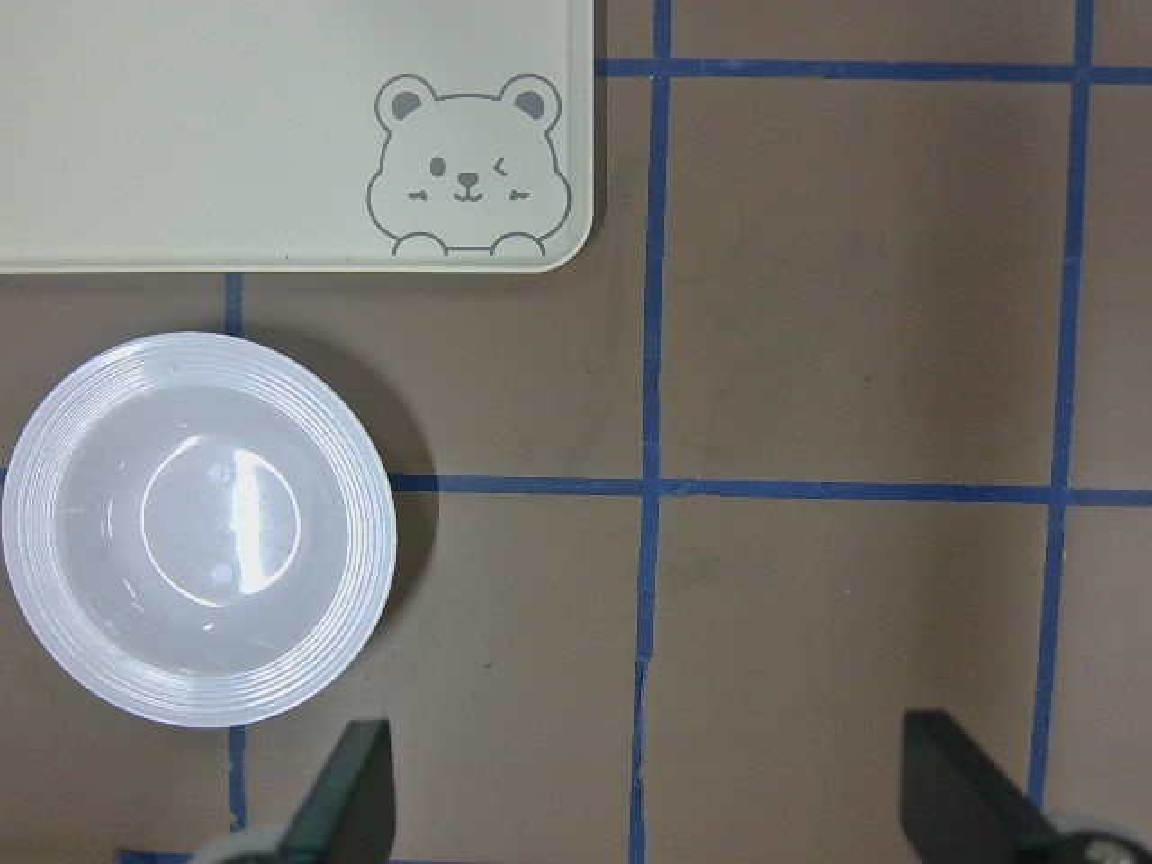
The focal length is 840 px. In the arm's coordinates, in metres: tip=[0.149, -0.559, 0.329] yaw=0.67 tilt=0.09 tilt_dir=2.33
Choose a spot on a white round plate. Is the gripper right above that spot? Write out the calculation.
White round plate: pixel (202, 517)
Going straight down, the gripper lands at: (610, 524)
Gap right in the picture ≈ -0.239 m
Gap up in the picture ≈ 0.011 m
Picture right, in the arm's axes = (cos(yaw), sin(yaw)) = (cos(0.67), sin(0.67)) = (0.784, 0.621)
Picture up, in the arm's axes = (-sin(yaw), cos(yaw)) = (-0.621, 0.784)
Move = gap right * picture right + gap up * picture up = -0.239 * (0.784, 0.621) + 0.011 * (-0.621, 0.784) = (-0.194, -0.140) m
Target = tip + move = (0.149, -0.559) + (-0.194, -0.140) = (-0.045, -0.699) m
Length of the move = sqrt((-0.194)^2 + (-0.140)^2) = 0.239 m
Lined up (within 0.02 m)? 0.239 >= 0.02, so no
